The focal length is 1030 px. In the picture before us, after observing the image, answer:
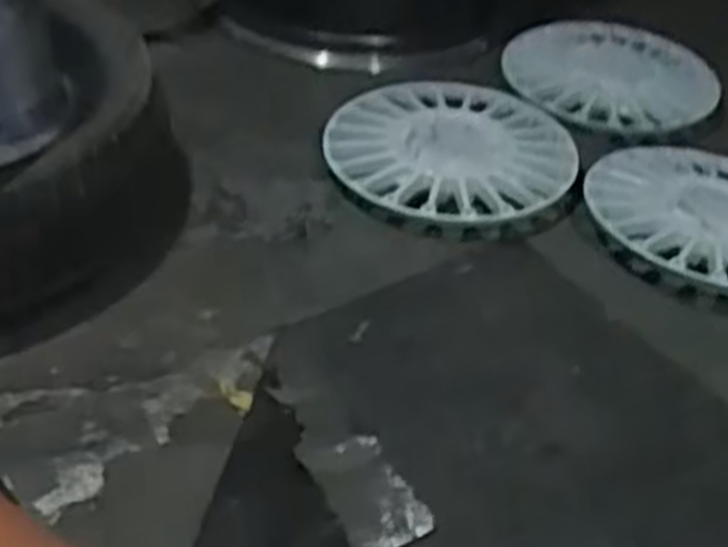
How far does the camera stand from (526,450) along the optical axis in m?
0.964

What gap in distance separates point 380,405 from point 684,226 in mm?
426

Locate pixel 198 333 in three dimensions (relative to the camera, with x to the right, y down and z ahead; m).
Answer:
(-0.168, 0.061, 1.063)

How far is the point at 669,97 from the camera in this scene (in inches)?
55.03

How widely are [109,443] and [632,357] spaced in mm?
506

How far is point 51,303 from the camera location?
1062 mm

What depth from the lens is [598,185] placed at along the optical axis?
1.194 metres

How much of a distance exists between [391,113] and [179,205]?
396 mm

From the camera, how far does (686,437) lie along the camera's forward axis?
35.68 inches

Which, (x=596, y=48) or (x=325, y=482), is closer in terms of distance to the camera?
(x=325, y=482)

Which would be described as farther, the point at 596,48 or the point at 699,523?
the point at 596,48

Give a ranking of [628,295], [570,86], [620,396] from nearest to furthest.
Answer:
[620,396] → [628,295] → [570,86]

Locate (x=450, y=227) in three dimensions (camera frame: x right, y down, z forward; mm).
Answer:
(101, -53, 1195)

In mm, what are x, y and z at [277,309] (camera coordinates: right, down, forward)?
(-90, 38, 1090)

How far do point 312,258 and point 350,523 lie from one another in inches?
14.37

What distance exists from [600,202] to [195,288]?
461 mm

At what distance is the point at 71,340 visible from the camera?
40.63 inches

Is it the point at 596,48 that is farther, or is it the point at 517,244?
the point at 596,48

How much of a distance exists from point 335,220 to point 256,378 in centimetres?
26.3

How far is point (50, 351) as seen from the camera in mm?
1030

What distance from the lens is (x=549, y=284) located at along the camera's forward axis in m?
1.126

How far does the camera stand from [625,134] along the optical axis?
1.375 meters

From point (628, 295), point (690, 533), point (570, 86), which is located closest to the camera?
point (690, 533)
